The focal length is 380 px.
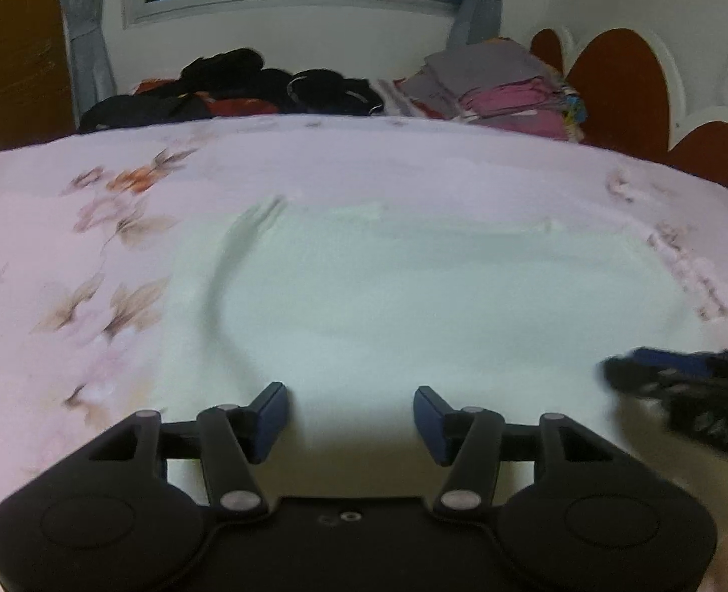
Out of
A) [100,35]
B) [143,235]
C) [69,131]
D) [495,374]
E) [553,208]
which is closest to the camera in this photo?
[495,374]

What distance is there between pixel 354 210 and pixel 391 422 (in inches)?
6.58

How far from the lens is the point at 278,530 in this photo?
0.170 feet

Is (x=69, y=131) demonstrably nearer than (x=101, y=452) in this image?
No

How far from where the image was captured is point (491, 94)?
3.724ft

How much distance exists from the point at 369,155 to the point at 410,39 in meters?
1.620

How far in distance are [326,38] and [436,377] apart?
1.791m

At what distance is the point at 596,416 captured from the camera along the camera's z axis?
17.4 cm

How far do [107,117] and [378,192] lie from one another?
946 millimetres

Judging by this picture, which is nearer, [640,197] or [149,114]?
[640,197]

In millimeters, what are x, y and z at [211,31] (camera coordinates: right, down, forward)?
(-685, -1229, 1300)

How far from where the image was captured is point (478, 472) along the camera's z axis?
0.233ft

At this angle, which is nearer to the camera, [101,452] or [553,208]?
[101,452]

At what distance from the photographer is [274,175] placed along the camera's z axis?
30.4cm

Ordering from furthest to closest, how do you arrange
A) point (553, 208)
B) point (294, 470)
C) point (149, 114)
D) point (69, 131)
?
point (69, 131), point (149, 114), point (553, 208), point (294, 470)

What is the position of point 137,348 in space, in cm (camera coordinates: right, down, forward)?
(-12.2, 2.8, 17.5)

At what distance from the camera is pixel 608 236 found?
0.310 m

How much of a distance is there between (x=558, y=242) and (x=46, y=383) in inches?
14.95

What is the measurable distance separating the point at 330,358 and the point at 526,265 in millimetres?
163

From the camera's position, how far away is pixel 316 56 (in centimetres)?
150.1

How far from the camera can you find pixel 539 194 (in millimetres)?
344

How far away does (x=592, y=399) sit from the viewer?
0.597 feet

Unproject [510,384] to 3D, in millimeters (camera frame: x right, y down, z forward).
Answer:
(79, 47, 186)
